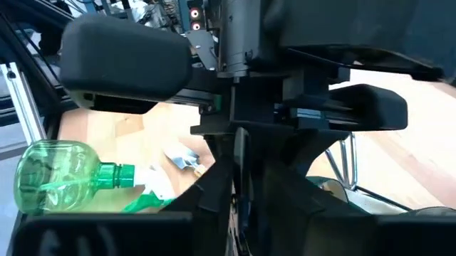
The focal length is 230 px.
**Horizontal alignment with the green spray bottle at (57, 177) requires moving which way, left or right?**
left

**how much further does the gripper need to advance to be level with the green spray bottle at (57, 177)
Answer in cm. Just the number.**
12.5

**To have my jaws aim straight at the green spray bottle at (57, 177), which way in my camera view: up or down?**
down

